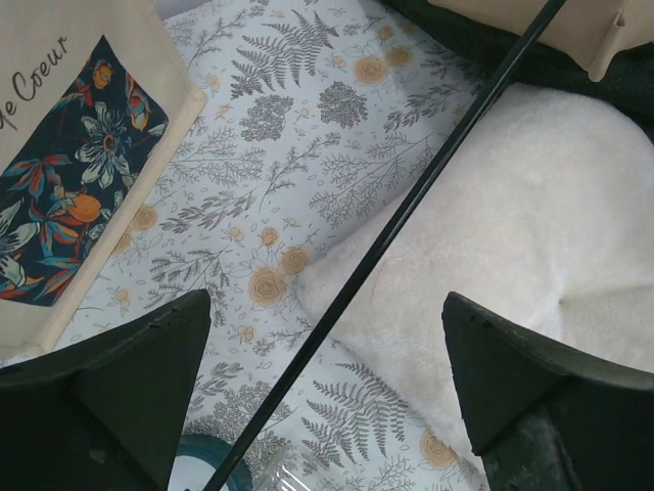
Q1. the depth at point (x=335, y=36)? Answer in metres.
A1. 0.494 metres

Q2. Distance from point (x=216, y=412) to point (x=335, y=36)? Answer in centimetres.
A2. 45.7 centimetres

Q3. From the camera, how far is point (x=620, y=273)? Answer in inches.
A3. 13.6 inches

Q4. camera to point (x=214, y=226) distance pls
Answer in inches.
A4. 17.4 inches

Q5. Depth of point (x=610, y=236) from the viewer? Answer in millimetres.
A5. 343 millimetres

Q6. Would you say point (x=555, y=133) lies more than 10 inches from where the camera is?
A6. yes

